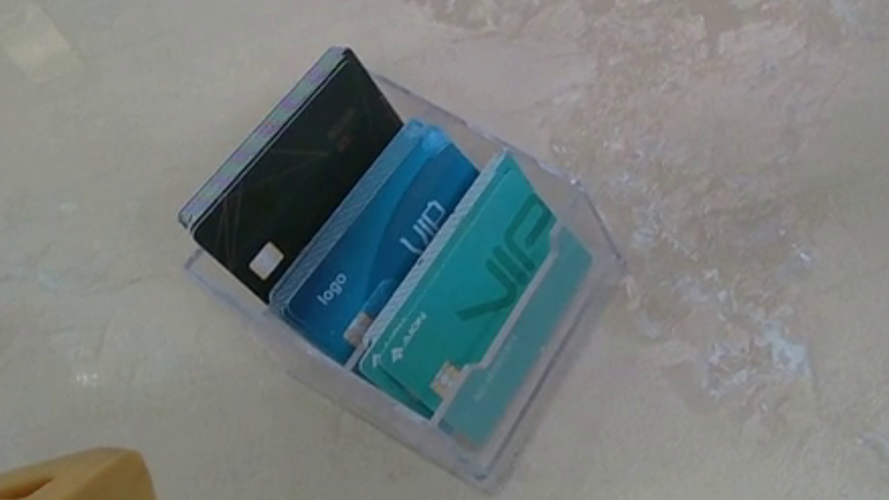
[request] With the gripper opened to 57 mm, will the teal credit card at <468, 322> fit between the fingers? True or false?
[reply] False
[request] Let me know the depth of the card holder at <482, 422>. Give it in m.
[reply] About 0.280 m.
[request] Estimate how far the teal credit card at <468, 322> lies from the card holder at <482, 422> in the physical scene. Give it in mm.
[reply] 36 mm or so.
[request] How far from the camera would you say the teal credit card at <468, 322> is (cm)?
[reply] I'd say 27.8 cm.
